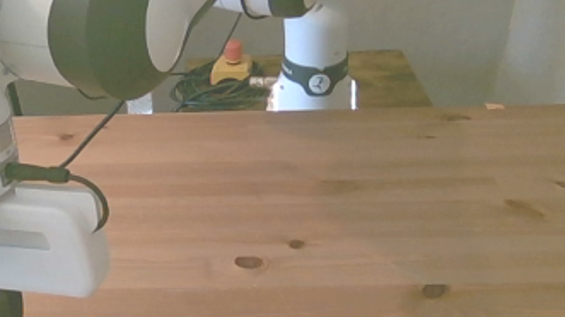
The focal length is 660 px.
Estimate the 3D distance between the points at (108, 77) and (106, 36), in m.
0.028
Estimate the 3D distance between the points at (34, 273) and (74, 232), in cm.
5.0
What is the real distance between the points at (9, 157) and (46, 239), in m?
0.060
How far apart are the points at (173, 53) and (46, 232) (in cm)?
14.5
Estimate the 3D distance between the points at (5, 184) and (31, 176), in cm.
1.9
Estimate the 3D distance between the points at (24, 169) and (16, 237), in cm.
4.9
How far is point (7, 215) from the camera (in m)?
0.440
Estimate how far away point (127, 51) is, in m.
0.409
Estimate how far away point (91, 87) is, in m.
0.433
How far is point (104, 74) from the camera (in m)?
0.416
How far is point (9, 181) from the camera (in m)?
0.443
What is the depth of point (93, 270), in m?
0.452
